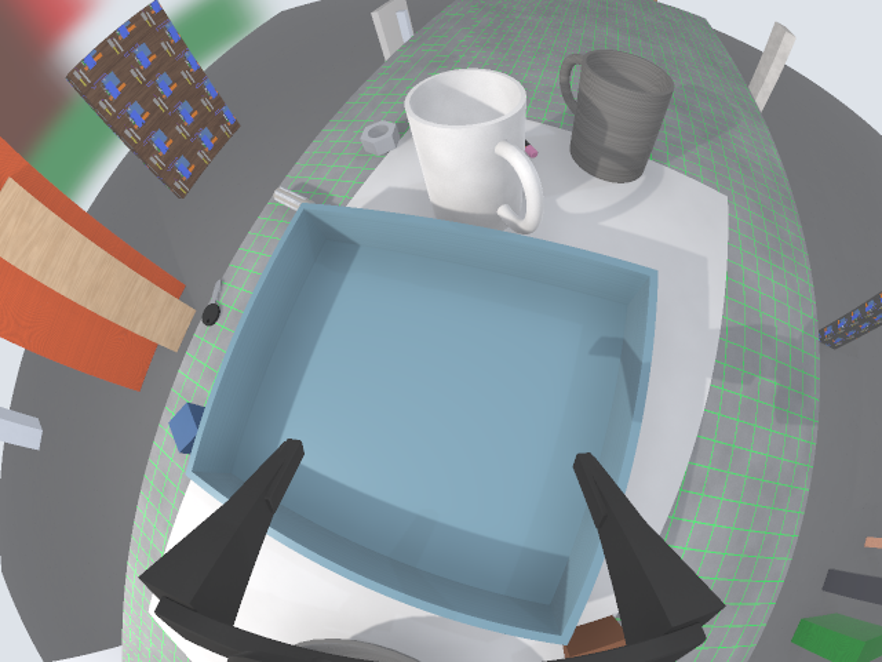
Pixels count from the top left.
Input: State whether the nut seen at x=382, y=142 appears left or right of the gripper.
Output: The nut seen at x=382, y=142? left.
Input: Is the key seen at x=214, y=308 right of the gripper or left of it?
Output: Left.
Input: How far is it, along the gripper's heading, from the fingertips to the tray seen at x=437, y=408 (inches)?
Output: The tray seen at x=437, y=408 is 3.3 inches ahead.
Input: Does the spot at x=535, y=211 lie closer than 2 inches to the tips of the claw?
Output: no
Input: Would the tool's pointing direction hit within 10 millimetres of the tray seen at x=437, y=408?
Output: no
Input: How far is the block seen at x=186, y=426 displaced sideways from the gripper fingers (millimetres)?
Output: It's 187 millimetres left.
